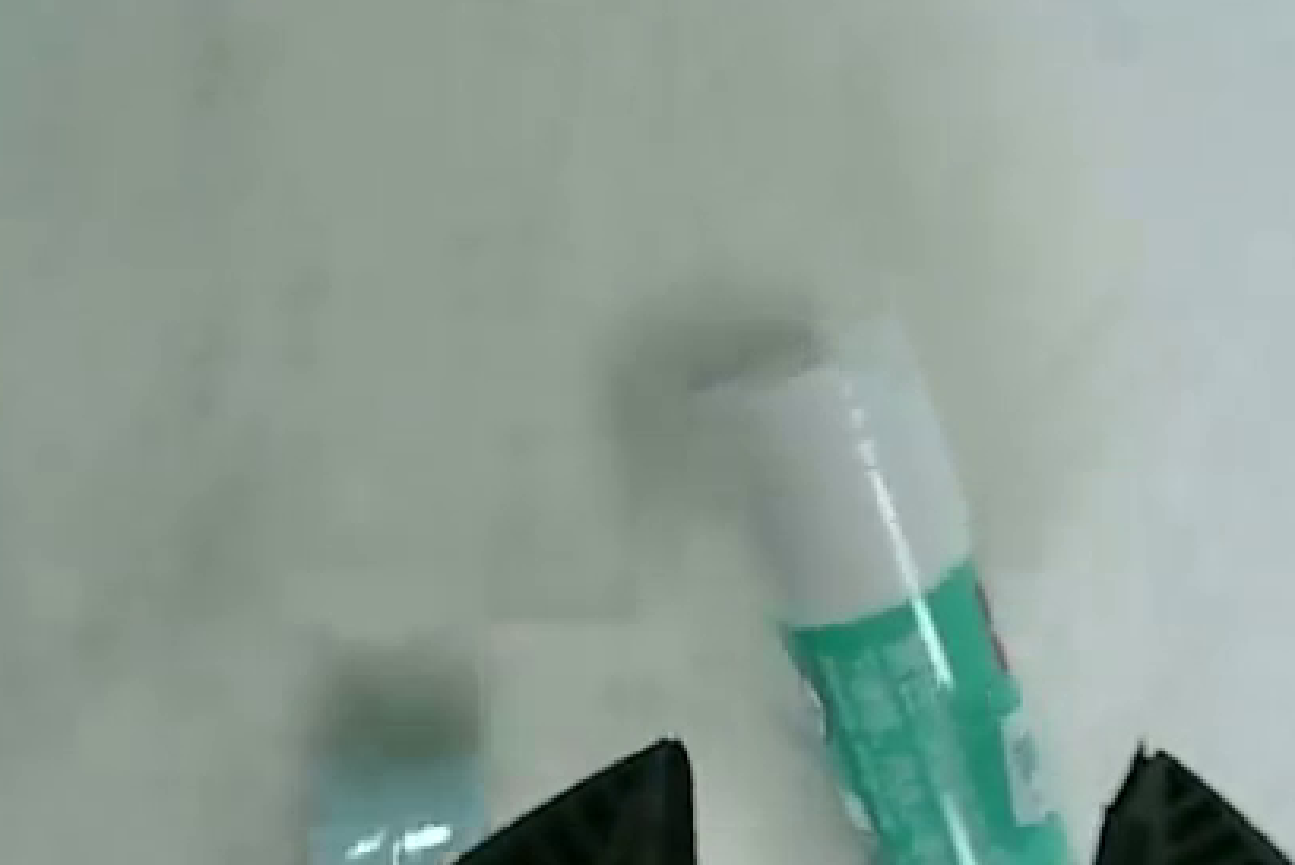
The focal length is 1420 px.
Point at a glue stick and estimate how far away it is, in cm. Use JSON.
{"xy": [881, 609], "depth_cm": 12.8}
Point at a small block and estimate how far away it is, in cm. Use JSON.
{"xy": [397, 834], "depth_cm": 12.7}
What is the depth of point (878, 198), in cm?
13.9
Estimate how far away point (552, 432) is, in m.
0.137
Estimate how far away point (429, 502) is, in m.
0.137
